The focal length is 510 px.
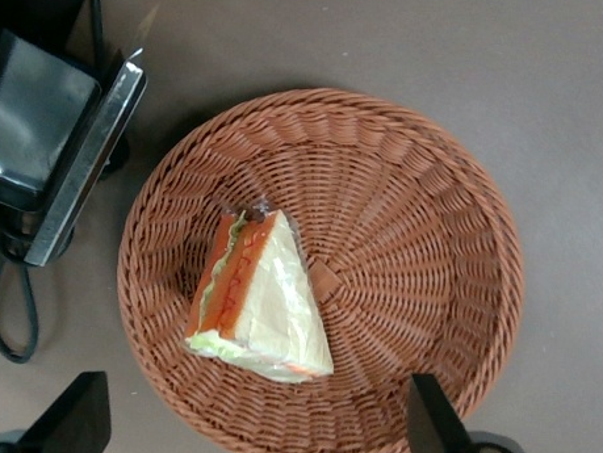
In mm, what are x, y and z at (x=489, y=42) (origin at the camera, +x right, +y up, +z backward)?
(139, 136, -373)

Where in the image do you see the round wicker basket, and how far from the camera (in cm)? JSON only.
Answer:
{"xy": [428, 239], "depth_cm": 39.5}

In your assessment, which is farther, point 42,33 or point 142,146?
point 142,146

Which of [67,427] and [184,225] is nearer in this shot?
[67,427]

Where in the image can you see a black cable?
(7, 302)

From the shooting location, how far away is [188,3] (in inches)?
14.88

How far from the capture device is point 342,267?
39.6 centimetres

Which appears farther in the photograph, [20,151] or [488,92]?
[488,92]

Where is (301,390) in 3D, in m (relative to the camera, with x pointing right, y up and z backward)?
(0.000, -0.139, -0.435)

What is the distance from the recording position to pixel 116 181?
414mm

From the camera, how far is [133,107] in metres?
0.327

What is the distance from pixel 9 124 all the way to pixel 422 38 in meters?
0.298

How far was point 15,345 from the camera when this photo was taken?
0.455 m

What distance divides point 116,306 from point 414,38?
0.328 m

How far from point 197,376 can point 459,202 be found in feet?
0.808

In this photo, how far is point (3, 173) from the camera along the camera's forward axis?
1.173ft

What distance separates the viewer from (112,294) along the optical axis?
438 mm

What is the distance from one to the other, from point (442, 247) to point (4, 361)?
397mm

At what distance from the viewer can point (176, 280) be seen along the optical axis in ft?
1.356

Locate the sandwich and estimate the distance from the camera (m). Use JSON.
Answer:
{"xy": [256, 310], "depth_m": 0.316}
